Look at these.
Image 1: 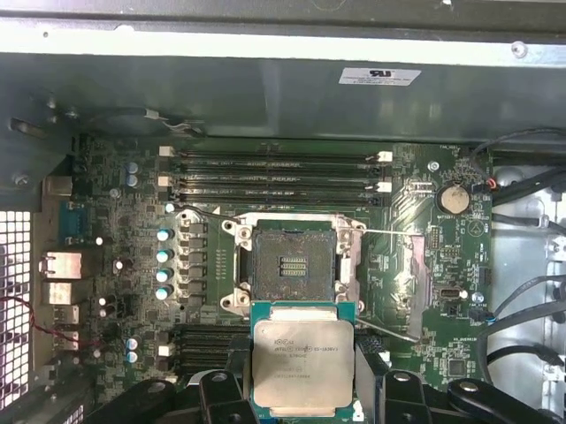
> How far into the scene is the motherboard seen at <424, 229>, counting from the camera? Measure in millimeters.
254
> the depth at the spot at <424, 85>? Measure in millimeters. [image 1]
148
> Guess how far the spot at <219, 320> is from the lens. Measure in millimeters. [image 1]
254
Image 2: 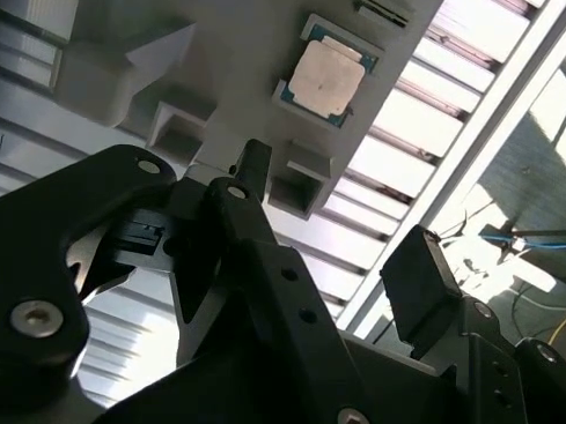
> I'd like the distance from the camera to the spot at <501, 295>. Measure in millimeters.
1407
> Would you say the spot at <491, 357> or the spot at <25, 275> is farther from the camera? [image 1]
spot at <491, 357>
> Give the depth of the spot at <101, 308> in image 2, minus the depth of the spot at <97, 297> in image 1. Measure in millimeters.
199
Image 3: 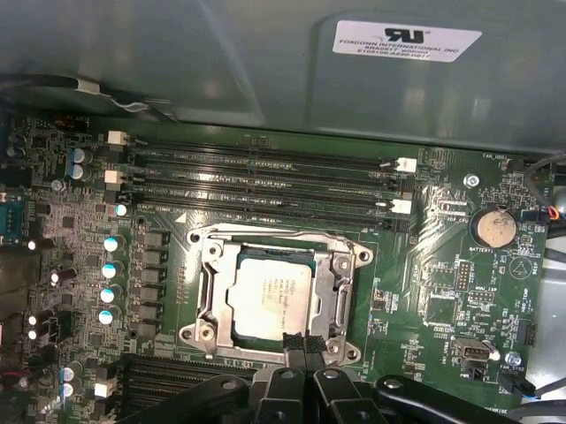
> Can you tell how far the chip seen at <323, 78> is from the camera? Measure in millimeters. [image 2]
313
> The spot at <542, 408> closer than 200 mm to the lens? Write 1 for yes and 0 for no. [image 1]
0
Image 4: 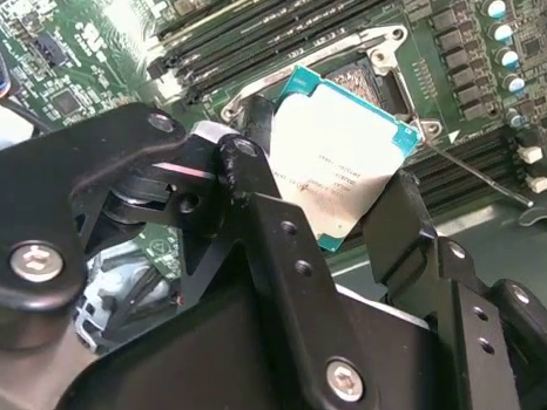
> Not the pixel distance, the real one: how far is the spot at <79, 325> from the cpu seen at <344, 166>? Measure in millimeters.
245
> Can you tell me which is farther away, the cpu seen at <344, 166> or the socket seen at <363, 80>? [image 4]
socket
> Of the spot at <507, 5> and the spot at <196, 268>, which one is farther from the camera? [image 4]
spot at <507, 5>
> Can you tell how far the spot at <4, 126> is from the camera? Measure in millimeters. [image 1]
158
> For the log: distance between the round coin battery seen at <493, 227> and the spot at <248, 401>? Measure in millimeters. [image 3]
155
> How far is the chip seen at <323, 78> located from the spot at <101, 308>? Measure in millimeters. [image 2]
307
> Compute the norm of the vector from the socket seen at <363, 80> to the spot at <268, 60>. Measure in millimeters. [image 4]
49
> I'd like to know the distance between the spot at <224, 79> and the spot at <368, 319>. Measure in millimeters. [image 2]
255
